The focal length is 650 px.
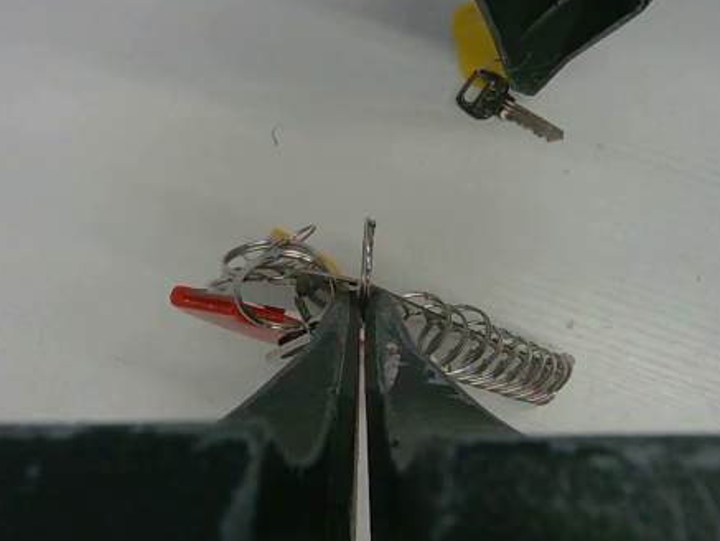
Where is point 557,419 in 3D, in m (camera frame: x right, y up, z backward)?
(0.080, -0.060, -0.262)

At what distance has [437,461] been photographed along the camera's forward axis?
34 millimetres

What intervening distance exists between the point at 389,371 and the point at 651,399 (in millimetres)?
203

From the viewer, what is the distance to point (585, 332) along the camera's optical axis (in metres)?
0.270

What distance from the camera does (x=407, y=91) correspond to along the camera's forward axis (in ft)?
1.001

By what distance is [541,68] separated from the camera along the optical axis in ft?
0.846

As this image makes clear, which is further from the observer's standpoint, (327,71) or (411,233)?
(327,71)

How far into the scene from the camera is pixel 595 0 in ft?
0.734

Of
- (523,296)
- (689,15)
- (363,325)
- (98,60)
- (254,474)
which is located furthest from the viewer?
(98,60)

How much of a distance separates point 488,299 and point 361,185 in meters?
0.077

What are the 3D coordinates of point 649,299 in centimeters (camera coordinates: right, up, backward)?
(12.3, -1.2, -27.1)

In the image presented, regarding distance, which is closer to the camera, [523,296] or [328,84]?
[523,296]

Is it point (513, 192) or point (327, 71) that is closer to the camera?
point (513, 192)

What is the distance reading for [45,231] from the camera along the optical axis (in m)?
0.303

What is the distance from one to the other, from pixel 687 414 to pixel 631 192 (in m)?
0.096

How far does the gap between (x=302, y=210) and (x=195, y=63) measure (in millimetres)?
99

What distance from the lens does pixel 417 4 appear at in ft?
1.041

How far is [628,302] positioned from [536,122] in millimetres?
91

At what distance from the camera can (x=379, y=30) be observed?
316 millimetres

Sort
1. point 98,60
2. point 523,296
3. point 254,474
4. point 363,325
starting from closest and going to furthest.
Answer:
point 254,474, point 363,325, point 523,296, point 98,60

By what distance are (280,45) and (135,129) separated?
0.083m

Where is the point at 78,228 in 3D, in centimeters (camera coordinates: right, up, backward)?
(-13.2, 2.0, -30.2)

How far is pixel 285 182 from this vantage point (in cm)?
29.9
